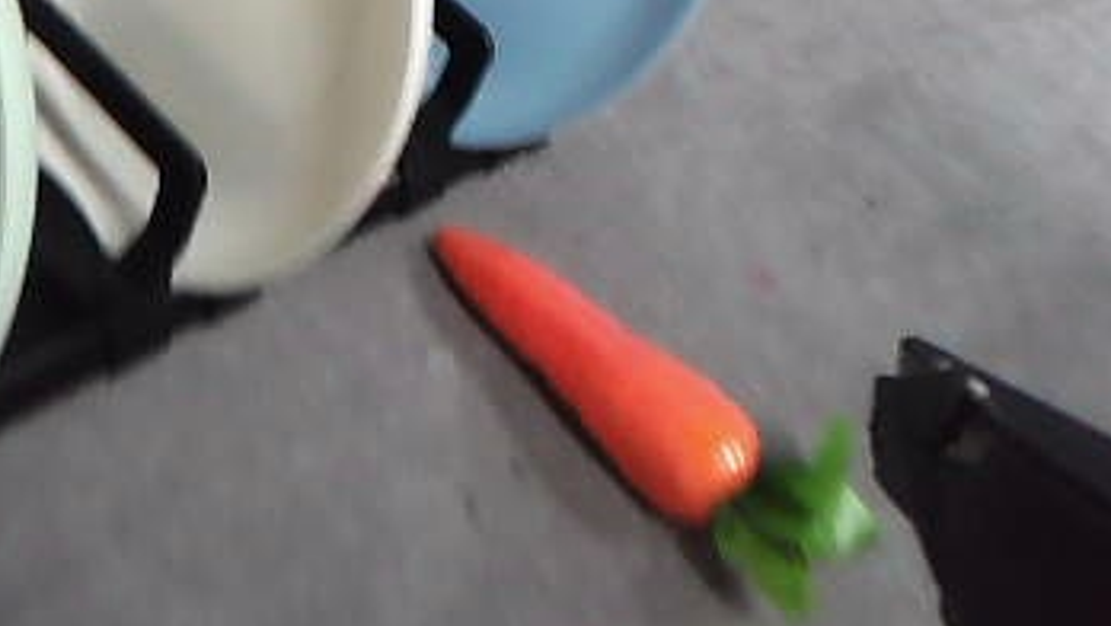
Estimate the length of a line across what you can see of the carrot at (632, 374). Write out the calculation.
True size ≈ 18.5 cm
Opposite edges: (443, 229), (858, 548)
Size in the image = √((858 - 443)² + (548 - 229)²) = 523 px
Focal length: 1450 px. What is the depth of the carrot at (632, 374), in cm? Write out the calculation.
Distance = focal length × true size / size in the image = 1450 × 18.5 / 523 = 51.3 cm
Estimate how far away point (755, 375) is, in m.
0.564
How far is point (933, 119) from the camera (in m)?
0.727
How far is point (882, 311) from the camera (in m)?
0.611
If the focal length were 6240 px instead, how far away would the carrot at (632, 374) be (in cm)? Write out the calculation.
Distance = focal length × true size / size in the image = 6240 × 18.5 / 523 = 220.7 cm
